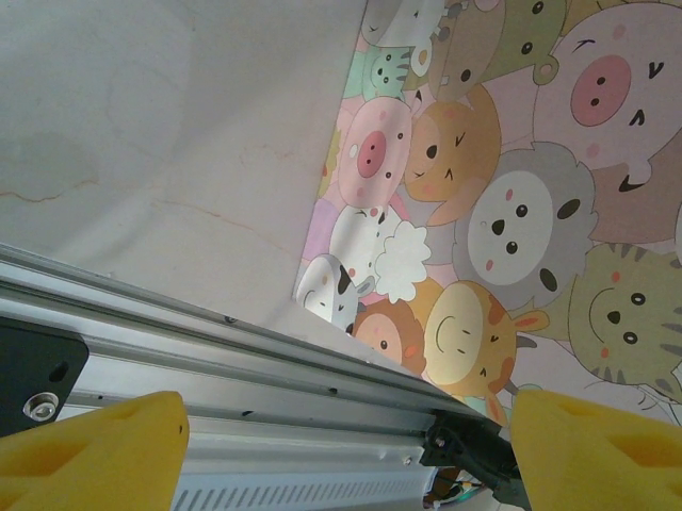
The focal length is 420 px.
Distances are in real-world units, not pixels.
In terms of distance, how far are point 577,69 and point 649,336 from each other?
0.11 metres

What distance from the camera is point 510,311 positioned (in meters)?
0.18

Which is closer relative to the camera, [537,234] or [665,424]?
[665,424]

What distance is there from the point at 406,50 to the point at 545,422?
0.718ft

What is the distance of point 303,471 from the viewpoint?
0.37m

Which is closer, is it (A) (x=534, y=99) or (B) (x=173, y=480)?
(B) (x=173, y=480)

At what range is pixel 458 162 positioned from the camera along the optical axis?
0.673 feet

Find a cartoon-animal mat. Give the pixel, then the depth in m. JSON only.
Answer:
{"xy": [501, 192], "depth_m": 0.187}

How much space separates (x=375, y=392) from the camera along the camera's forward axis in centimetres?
41.2

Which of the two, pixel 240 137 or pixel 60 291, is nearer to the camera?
pixel 60 291

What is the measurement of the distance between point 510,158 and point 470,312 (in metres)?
0.07

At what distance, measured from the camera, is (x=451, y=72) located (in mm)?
214

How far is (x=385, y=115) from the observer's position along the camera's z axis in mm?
248

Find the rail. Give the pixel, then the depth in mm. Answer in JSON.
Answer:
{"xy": [212, 362], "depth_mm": 275}

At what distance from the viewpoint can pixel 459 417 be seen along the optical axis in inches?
20.97

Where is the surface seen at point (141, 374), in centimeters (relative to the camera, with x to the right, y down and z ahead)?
(-11.8, 7.0, 24.5)

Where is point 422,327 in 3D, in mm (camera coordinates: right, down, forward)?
(42, 37, 217)

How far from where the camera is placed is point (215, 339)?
10.74 inches

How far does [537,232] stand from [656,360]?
62 millimetres
